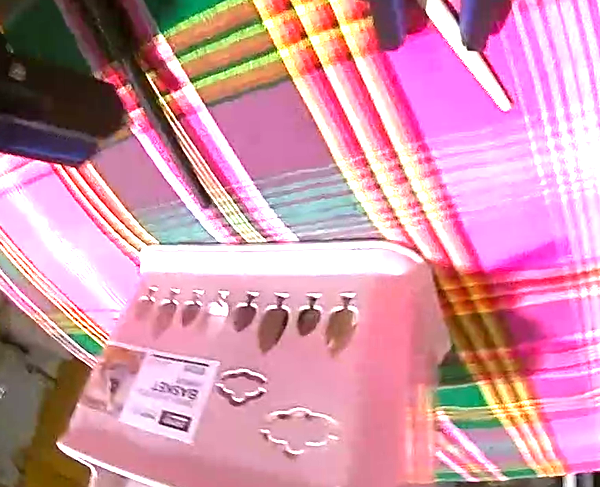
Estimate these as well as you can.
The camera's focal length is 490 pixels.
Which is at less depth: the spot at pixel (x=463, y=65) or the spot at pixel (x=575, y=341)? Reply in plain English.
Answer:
Looking at the spot at pixel (x=463, y=65) and the spot at pixel (x=575, y=341), the camera sits closer to the spot at pixel (x=463, y=65).
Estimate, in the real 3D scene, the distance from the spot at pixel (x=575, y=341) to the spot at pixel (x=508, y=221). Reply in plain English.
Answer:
A straight line from the spot at pixel (x=575, y=341) to the spot at pixel (x=508, y=221) would be 97 millimetres long.
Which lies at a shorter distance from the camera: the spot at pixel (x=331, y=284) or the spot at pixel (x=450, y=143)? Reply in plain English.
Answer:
From the camera's viewpoint, the closer of the spot at pixel (x=331, y=284) and the spot at pixel (x=450, y=143) is the spot at pixel (x=450, y=143).
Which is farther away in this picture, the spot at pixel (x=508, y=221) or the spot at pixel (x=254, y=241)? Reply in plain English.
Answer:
Of the spot at pixel (x=508, y=221) and the spot at pixel (x=254, y=241), the one sitting further away is the spot at pixel (x=254, y=241).
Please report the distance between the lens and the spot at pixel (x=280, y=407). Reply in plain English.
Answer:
The spot at pixel (x=280, y=407) appears at a camera distance of 157 millimetres.
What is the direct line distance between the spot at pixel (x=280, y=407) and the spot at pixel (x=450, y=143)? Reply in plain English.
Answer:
distance from the spot at pixel (x=280, y=407) to the spot at pixel (x=450, y=143) is roughly 102 millimetres
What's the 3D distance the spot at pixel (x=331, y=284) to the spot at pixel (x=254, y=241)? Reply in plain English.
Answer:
The straight-line distance between the spot at pixel (x=331, y=284) and the spot at pixel (x=254, y=241) is 41 millimetres.
